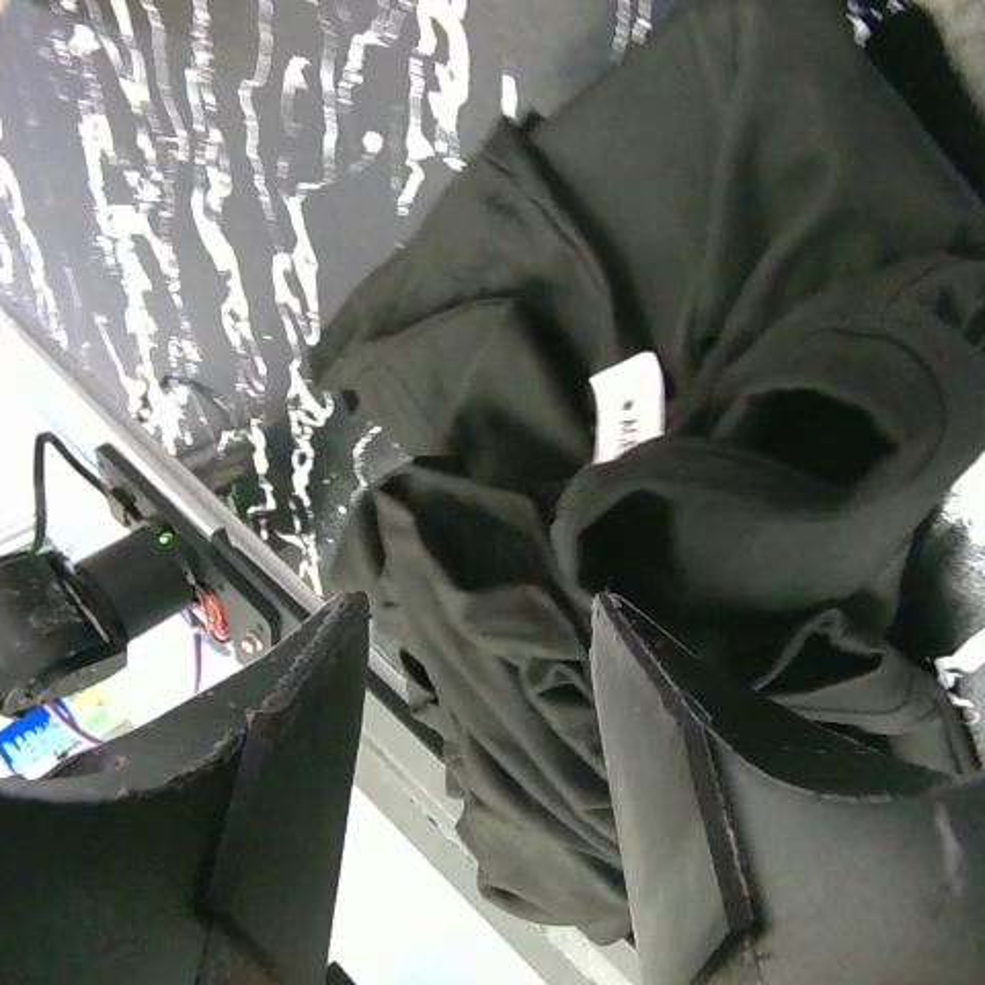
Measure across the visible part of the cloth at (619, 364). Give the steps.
Physical size ≈ 17.4 cm
Opposite edges: (481, 150), (854, 728)
Apparent size = √((854 − 481)² + (728 − 150)²) = 688 px
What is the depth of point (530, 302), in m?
0.228
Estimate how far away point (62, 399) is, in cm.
59.3
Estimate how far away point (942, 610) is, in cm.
19.7
